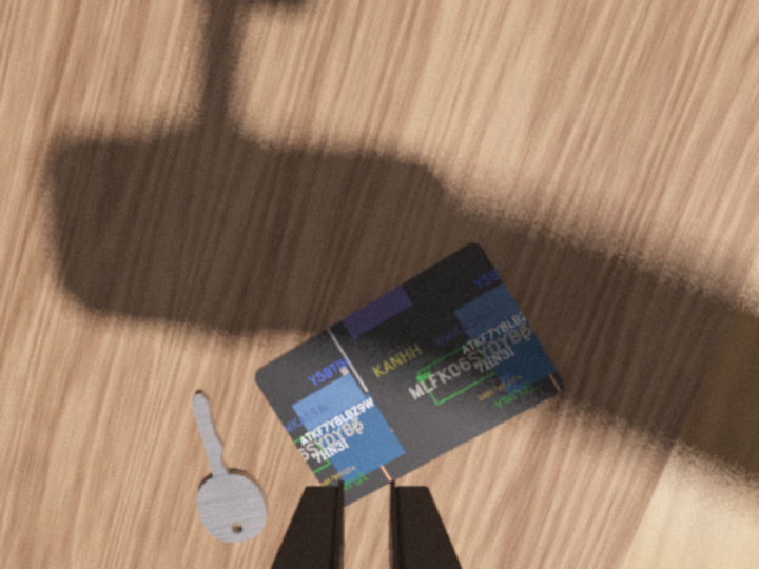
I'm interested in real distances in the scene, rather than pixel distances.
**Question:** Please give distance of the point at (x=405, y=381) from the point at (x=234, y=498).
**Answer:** 2.8 inches

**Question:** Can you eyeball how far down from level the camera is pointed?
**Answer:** 78°

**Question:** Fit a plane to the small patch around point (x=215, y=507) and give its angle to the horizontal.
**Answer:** 0°

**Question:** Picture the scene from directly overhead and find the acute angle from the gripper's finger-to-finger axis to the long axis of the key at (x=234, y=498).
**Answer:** 74°

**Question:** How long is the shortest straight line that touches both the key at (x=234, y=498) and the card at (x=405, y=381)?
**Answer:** 0.7 inches

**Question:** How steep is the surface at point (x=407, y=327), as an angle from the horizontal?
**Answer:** 0°

